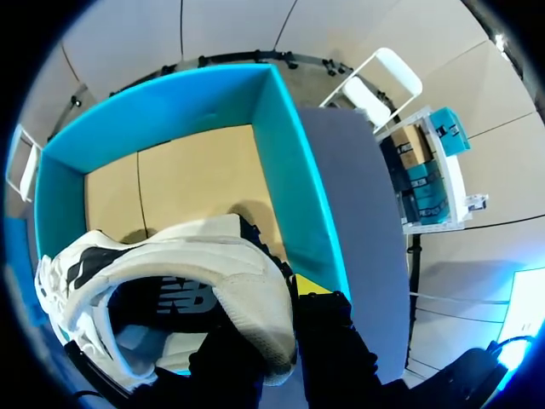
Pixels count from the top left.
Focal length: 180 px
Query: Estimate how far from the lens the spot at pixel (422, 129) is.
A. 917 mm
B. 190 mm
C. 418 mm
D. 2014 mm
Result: A.
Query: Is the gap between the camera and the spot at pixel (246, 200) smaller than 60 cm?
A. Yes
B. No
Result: A.
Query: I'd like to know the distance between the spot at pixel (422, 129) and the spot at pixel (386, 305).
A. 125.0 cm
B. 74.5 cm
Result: A.
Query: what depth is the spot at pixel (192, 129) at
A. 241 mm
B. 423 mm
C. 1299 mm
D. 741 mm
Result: A.
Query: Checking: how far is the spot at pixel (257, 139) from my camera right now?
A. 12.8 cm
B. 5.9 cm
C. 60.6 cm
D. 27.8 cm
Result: D.
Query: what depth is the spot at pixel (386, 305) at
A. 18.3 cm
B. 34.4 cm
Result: B.
